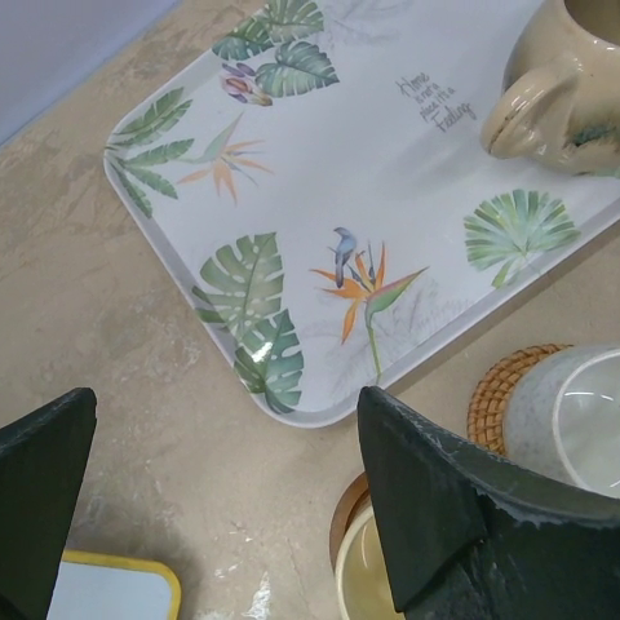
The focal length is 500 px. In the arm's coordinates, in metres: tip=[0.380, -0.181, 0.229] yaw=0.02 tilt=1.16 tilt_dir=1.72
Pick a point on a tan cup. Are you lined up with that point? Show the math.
Tan cup: pixel (578, 109)
Where the gripper would land if it went straight down: (322, 441)
Offset right in the image ≈ 0.156 m
Offset up in the image ≈ 0.163 m
Image right, in the arm's axes = (cos(yaw), sin(yaw)) = (cos(0.02), sin(0.02)) = (1.000, 0.020)
Image up, in the arm's axes = (-sin(yaw), cos(yaw)) = (-0.020, 1.000)
Move = offset right × image right + offset up × image up = 0.156 × (1.000, 0.020) + 0.163 × (-0.020, 1.000) = (0.153, 0.166) m
New position = tip + move = (0.380, -0.181) + (0.153, 0.166) = (0.533, -0.015) m
Distance to move = √(0.153² + 0.166²) = 0.226 m
Lined up (within 0.02 m)? 0.226 ≥ 0.02, so no
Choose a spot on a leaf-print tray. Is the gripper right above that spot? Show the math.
Leaf-print tray: pixel (308, 180)
Where the gripper would land if it went straight down: (322, 441)
Offset right in the image ≈ 0.000 m
Offset up in the image ≈ 0.192 m
Image right, in the arm's axes = (cos(yaw), sin(yaw)) = (cos(0.02), sin(0.02)) = (1.000, 0.020)
Image up, in the arm's axes = (-sin(yaw), cos(yaw)) = (-0.020, 1.000)
Move = offset right × image right + offset up × image up = 0.000 × (1.000, 0.020) + 0.192 × (-0.020, 1.000) = (-0.004, 0.192) m
New position = tip + move = (0.380, -0.181) + (-0.004, 0.192) = (0.376, 0.011) m
Distance to move = √((-0.004)² + 0.192²) = 0.192 m
Lined up (within 0.02 m)? 0.192 ≥ 0.02, so no
